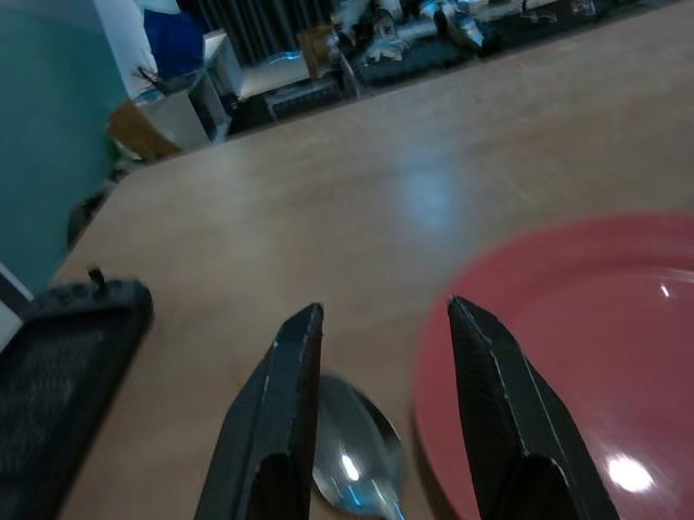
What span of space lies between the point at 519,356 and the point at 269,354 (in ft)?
0.152

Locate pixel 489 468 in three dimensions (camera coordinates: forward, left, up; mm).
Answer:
(75, -23, -35)

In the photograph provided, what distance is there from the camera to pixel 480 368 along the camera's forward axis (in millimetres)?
83

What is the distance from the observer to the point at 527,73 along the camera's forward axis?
501 mm

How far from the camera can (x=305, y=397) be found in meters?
0.078

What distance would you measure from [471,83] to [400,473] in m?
0.478

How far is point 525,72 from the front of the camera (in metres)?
0.506

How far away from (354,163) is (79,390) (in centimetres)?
30.4

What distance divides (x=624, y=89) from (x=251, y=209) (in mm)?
365

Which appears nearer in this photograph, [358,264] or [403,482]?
[403,482]

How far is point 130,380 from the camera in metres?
0.271

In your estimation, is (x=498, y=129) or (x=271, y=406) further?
(x=498, y=129)

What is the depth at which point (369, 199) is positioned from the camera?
1.259 ft

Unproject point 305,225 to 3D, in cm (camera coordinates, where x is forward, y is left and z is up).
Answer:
(37.8, 3.9, 3.0)

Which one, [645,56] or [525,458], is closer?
[525,458]

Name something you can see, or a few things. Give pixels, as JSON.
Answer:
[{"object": "spoon", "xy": [354, 459]}]

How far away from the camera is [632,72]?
1.412 ft

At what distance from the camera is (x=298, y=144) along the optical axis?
1.755 ft
